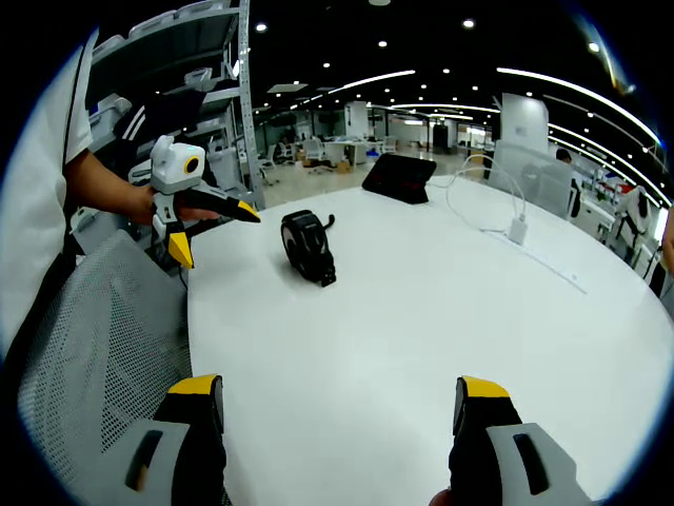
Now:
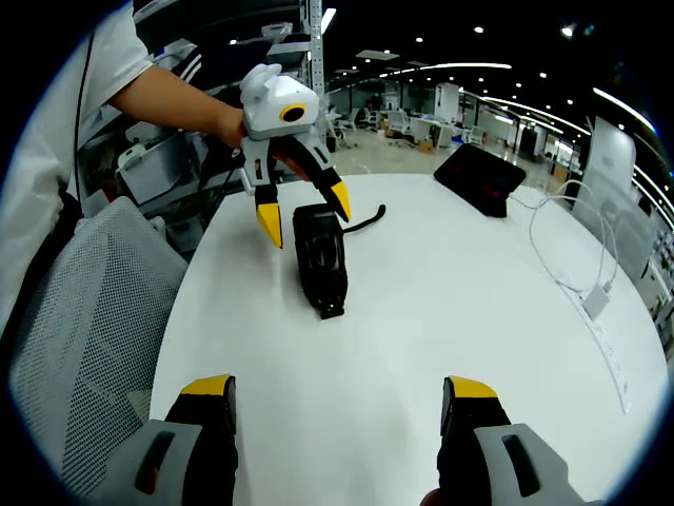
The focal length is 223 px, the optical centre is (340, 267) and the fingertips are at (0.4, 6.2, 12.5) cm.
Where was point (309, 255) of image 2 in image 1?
[305, 241]
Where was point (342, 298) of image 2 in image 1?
[332, 269]
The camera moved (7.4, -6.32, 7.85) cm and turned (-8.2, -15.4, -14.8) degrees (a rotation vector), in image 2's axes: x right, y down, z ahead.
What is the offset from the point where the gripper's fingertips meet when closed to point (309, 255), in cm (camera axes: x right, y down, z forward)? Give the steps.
Same point in image 1: (305, 241)
Lens distortion: small
Corrected for the turn = (305, 241) rotated by (8.2, 15.4, 14.8) degrees = (377, 208)
Disparity in x = 377 - 309 = 68 px
Pixels from centre = 377 - 340 = 37 px
Depth = (focal length * move right - pixels from centre * move ahead) / disparity = (223 * 7.4 - 37 * 7.85) / 68 = (1650.2 - 290.45) / 68 = 1359.75 / 68 = 20.0 cm
Right of the camera = (x - centre x) * depth / focal length = (309 - 340) * 20.0 / 223 = -2.8 cm
Down from the camera = (y - centre y) * depth / focal length = (255 - 267) * 20.0 / 223 = -1.1 cm
Offset = (right, down, depth) - fingertips = (-2.8, -1.1, 20.0) - (0.4, 6.2, 12.5) = (-3.2, -7.3, 7.5) cm
Would closing now pinch that exact spot? no
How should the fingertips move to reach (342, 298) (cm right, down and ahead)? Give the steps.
Same point in image 1: (332, 269)
Lens distortion: small
Corrected for the turn = (332, 269) rotated by (8.2, 15.4, 14.8) degrees = (397, 242)
Disparity in y = 242 - 298 = -56 px
Pixels from centre = 242 - 267 = -25 px
Depth = (focal length * move down - pixels from centre * move ahead) / disparity = (223 * (-6.32) - (-25) * 7.85) / (-56) = (-1409.36 - (-196.25)) / (-56) = -1213.11 / (-56) = 21.7 cm
Right of the camera = (x - centre x) * depth / focal length = (342 - 340) * 21.7 / 223 = 0.2 cm
Down from the camera = (y - centre y) * depth / focal length = (298 - 267) * 21.7 / 223 = 3.0 cm
Offset = (right, down, depth) - fingertips = (0.2, 3.0, 21.7) - (0.4, 6.2, 12.5) = (-0.2, -3.2, 9.2) cm
Would closing now pinch that exact spot? no
